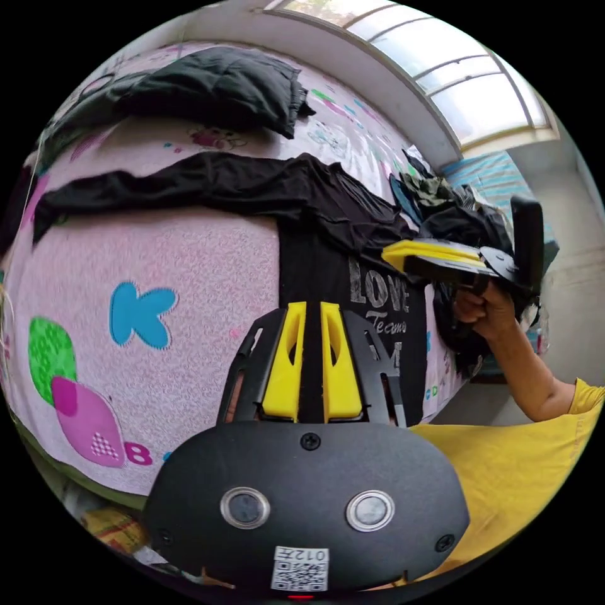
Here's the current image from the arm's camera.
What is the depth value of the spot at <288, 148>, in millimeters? Approximately 324 millimeters.
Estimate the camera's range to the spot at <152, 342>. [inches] That's 7.0 inches.
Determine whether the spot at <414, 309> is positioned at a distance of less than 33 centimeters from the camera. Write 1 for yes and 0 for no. 0
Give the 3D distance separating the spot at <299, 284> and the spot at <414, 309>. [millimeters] It's about 416 millimeters.
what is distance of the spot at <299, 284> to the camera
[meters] Its depth is about 0.297 meters.
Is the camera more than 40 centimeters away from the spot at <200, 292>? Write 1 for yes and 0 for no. 0
